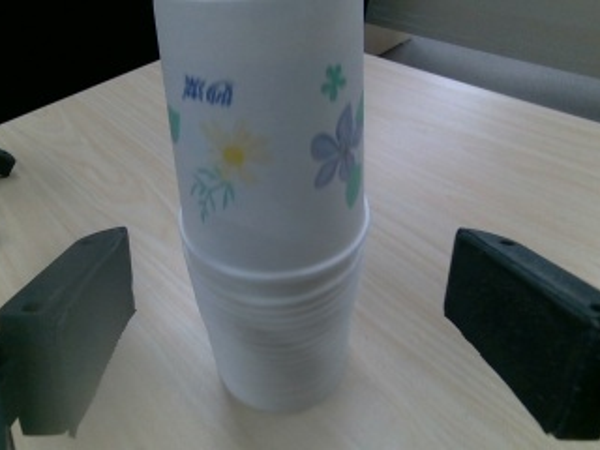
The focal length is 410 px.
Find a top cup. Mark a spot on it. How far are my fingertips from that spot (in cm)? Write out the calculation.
Where the fingertips would meet: at (284, 248), depth ≈ 11.2 cm
Top cup: at (265, 122), depth ≈ 10.6 cm
Forward = object depth − fingertip depth = 10.6 − 11.2 = -0.6 cm
Right of the fingertips ≈ -0.6 cm
Down from the fingertips ≈ -3.3 cm
Total distance = √(forward² + right² + down²) = √((-0.6)² + (-0.6)² + (-3.3)²) = 3.4 cm
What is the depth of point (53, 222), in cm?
33.6
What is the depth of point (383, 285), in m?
0.26
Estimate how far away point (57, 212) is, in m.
0.34
